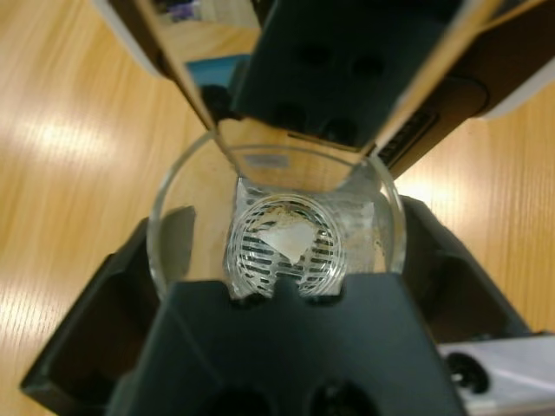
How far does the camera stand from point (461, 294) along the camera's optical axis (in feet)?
0.25

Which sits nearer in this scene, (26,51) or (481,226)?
(481,226)

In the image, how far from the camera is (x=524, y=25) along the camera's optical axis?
0.04 meters

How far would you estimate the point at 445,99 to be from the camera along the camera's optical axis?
0.06 metres

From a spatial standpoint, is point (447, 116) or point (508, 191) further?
point (508, 191)

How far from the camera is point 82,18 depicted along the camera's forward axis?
0.22 m

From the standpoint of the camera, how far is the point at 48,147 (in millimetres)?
200

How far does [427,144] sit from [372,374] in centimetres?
7.4

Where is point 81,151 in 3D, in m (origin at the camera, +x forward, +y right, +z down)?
(0.199, -0.156, -0.057)

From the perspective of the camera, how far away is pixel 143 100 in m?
0.20

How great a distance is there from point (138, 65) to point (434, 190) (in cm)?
25.1

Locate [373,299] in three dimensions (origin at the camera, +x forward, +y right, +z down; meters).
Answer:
(0.052, 0.018, 0.015)

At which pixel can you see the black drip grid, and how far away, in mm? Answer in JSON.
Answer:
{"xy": [257, 259], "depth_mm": 146}

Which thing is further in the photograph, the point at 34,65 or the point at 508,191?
the point at 34,65

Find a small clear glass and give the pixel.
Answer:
[173, 234]

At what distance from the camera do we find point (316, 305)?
5.2cm

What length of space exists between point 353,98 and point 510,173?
0.19 m

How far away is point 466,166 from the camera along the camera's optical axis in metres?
0.18

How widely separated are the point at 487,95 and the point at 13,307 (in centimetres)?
28.8
